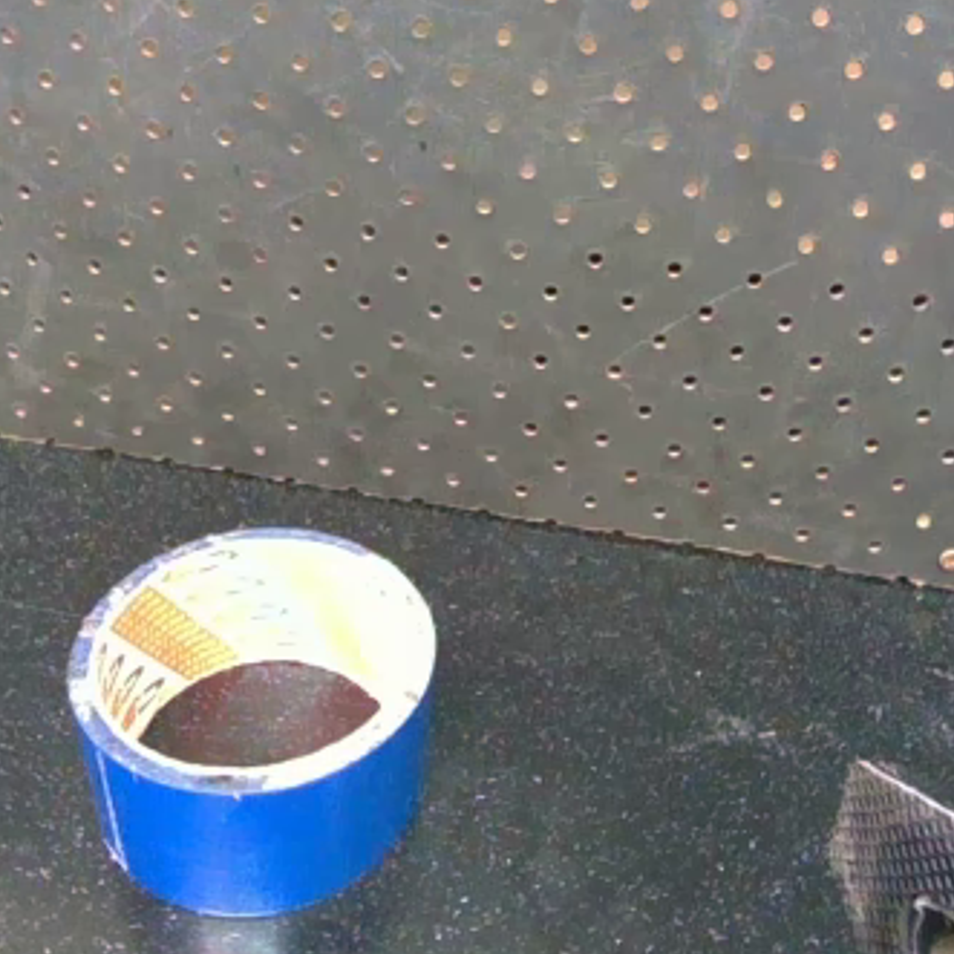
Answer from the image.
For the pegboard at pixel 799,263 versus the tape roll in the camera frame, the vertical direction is up.
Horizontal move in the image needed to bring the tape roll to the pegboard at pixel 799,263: right.
